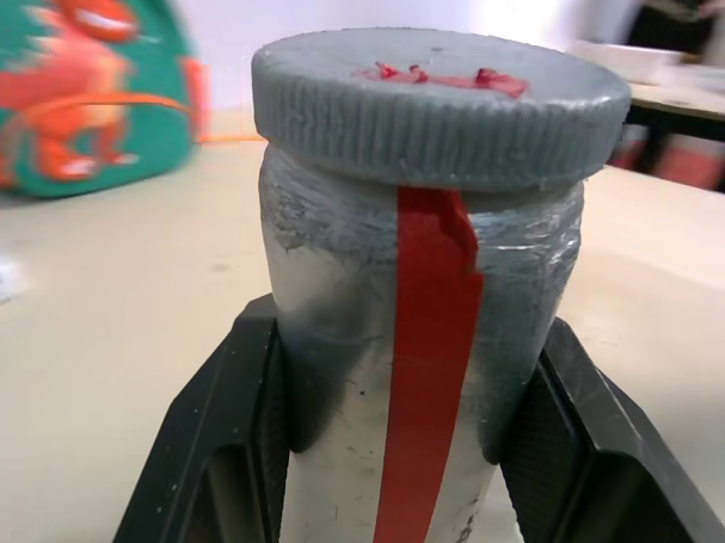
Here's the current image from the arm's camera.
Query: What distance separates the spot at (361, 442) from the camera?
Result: 6.9 centimetres.
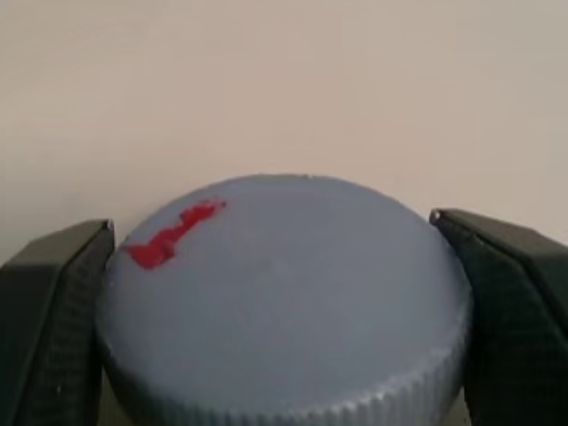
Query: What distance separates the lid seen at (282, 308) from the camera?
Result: 8.0 centimetres.
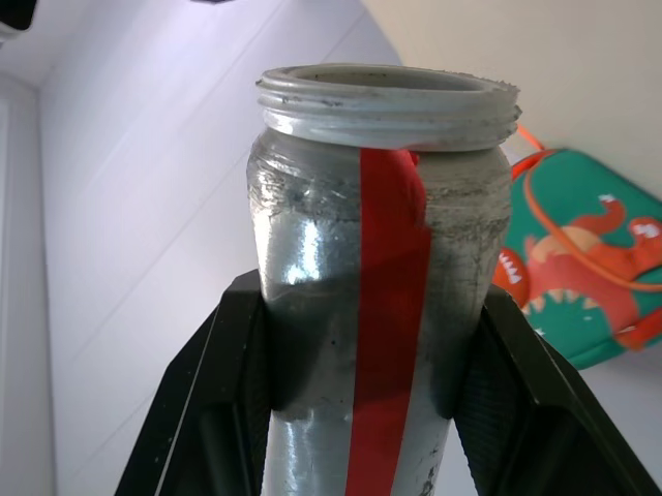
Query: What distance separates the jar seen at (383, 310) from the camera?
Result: 6.4 centimetres.
